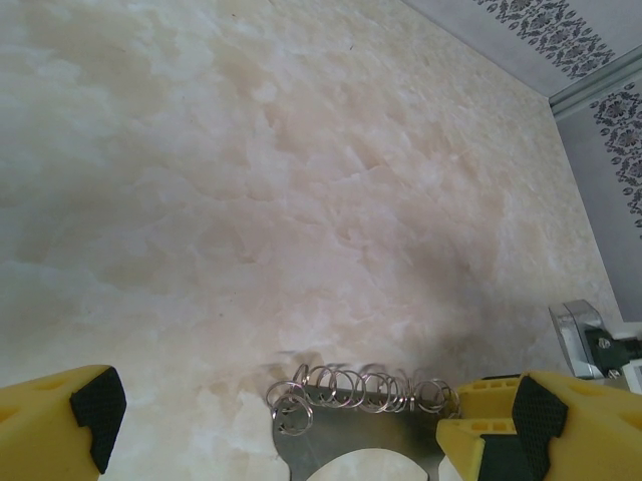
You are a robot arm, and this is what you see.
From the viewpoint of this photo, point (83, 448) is 0.081m away.
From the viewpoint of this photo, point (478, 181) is 0.453m away.
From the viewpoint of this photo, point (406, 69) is 0.437m away.
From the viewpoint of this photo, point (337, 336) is 0.266m away.
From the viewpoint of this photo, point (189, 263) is 0.222m away.
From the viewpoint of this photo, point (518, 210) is 0.491m away.
